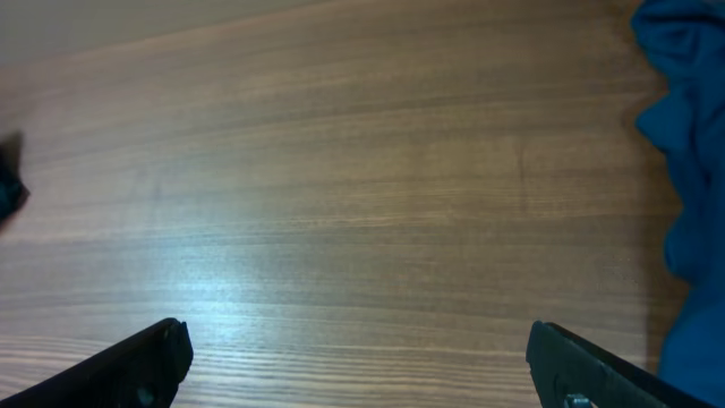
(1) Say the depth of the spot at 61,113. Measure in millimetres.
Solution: about 600 mm
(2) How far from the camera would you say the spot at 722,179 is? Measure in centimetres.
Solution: about 28 cm
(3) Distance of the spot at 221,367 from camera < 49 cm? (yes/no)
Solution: yes
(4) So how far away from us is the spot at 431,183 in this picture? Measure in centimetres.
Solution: about 39 cm
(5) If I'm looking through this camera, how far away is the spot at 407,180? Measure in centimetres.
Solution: about 40 cm
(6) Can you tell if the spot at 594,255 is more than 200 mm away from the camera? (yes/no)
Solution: yes
